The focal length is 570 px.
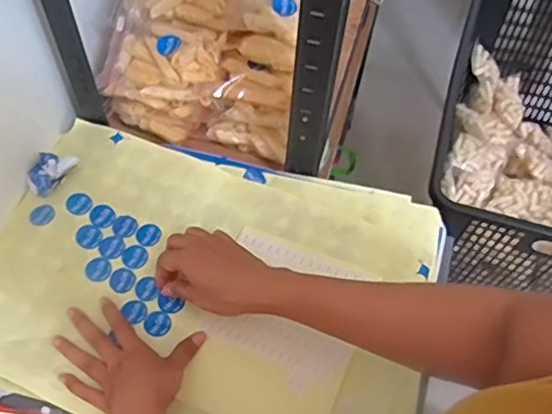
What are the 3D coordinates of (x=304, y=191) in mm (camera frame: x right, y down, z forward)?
(31, -14, 670)

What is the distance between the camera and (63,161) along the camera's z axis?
652mm

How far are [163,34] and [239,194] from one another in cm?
20.7

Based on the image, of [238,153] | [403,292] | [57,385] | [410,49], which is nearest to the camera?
[403,292]

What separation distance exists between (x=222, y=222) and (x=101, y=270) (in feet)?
0.479

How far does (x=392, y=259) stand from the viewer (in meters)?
0.629

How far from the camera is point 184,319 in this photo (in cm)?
59.1

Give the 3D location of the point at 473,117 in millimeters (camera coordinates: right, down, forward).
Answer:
(350, -153, 1080)

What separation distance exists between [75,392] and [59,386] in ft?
0.060

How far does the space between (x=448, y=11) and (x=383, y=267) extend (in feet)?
5.121

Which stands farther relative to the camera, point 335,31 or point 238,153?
point 238,153

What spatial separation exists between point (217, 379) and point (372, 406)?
0.153 m

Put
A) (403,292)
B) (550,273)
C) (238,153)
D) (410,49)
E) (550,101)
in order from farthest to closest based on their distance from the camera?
1. (410,49)
2. (550,101)
3. (550,273)
4. (238,153)
5. (403,292)

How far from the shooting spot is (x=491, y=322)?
447 mm

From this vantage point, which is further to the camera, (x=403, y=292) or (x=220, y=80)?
(x=220, y=80)

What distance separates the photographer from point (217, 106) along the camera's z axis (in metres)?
0.707

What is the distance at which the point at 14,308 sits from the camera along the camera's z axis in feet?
1.890

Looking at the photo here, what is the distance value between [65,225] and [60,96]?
0.148m

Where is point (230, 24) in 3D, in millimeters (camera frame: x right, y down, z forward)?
(-53, -197, 668)

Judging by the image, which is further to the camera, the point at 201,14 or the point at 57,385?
the point at 201,14

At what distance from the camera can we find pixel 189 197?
666 millimetres

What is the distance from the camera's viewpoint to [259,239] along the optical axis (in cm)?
63.6

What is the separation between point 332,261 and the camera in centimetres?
62.9
